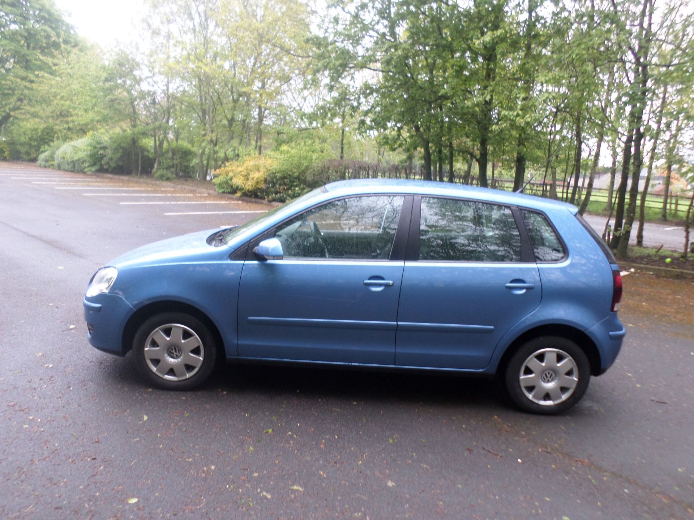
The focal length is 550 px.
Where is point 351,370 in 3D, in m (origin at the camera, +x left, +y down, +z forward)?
(-0.03, 0.84, 4.23)

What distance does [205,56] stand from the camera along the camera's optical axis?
869 inches

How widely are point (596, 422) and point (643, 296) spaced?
5.00 meters

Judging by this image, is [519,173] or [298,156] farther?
[298,156]

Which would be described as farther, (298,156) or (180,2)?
(180,2)

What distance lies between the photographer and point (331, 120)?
15406 millimetres

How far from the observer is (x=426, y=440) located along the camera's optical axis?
145 inches

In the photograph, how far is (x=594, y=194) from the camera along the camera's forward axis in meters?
31.0

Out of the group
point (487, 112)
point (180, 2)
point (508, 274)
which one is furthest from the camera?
point (180, 2)

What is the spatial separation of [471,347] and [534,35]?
916 cm

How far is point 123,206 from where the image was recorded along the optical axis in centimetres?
1652

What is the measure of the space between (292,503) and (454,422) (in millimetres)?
1467

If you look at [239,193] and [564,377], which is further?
[239,193]

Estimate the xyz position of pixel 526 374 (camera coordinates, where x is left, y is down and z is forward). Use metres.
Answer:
(-1.32, 0.84, 4.07)

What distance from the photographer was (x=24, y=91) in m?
39.8

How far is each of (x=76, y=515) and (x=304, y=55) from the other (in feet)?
52.0

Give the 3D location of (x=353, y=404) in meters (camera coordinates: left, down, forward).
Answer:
(-0.05, 1.09, 4.16)

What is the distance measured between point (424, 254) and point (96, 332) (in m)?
2.53

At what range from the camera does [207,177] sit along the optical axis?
88.7ft

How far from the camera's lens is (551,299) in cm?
394

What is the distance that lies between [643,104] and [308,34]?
8772 millimetres

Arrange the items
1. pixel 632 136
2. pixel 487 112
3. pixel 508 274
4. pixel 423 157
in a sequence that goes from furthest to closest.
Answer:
1. pixel 423 157
2. pixel 487 112
3. pixel 632 136
4. pixel 508 274

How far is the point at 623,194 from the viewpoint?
11.3 m
